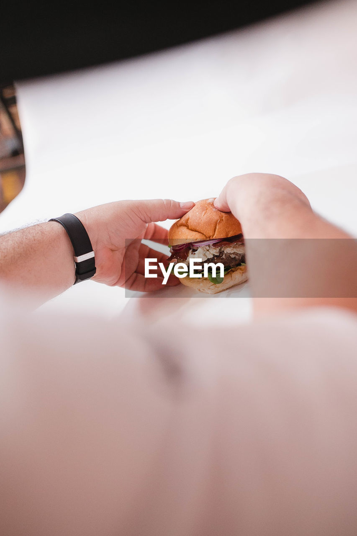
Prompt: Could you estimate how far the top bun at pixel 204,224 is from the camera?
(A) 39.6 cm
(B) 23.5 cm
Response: A

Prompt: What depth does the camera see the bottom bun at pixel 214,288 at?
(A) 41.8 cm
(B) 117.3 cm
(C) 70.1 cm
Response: A

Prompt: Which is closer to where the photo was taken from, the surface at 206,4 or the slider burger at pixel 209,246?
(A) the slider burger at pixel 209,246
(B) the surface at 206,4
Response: A

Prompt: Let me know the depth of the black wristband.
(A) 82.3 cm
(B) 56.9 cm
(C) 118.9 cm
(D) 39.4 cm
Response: D

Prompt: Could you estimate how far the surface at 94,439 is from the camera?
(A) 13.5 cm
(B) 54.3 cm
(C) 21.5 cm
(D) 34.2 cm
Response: C

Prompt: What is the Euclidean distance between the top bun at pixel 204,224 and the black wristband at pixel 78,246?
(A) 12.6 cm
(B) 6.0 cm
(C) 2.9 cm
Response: A

